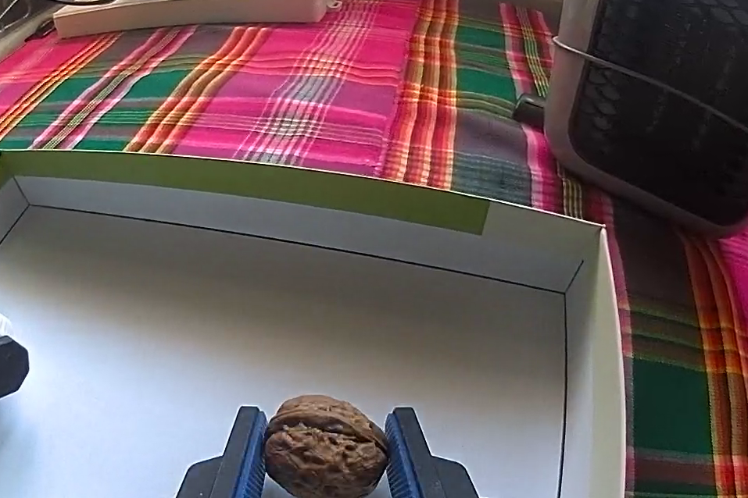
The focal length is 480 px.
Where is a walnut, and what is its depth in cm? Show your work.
Position in the image: (326, 462)
Opposite edges: (267, 426), (382, 476)
Size in pixels = √((382 - 267)² + (476 - 426)²) = 125 px
Physical size ≈ 2.9 cm
Depth = focal length · physical size / size in pixels = 480 · 2.9 / 125 = 11.1 cm
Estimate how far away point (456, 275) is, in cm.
15.9
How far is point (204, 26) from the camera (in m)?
0.312
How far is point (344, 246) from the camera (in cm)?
16.5
